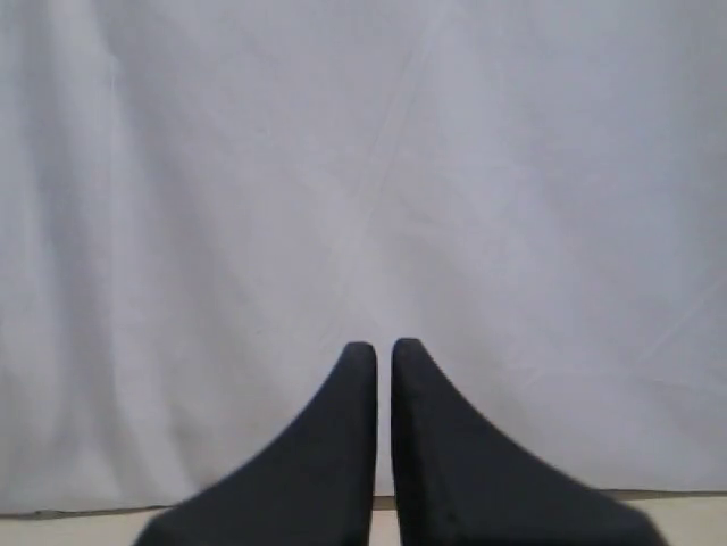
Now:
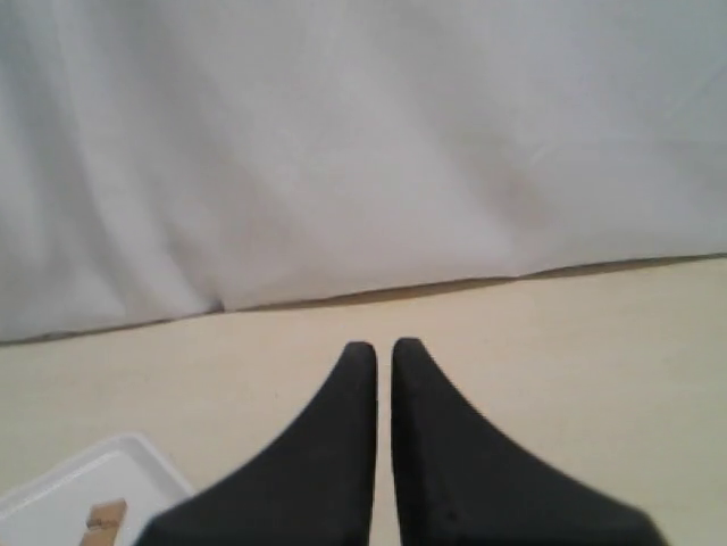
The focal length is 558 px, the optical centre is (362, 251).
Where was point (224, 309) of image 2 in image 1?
hidden
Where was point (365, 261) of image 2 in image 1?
hidden
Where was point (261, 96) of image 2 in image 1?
[283, 309]
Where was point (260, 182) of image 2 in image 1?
[271, 383]
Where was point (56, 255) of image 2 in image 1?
[66, 433]
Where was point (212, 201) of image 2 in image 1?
[224, 396]
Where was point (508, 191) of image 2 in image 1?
[499, 414]
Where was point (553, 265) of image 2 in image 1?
hidden
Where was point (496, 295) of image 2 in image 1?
hidden
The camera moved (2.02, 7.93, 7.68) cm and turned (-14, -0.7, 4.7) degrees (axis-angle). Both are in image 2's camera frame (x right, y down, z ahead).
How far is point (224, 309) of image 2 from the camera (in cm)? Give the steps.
In image 1: hidden, so can't triangulate
Depth ≈ 73.8 cm
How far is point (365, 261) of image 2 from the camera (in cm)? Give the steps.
In image 1: hidden, so can't triangulate
Depth ≈ 67.5 cm
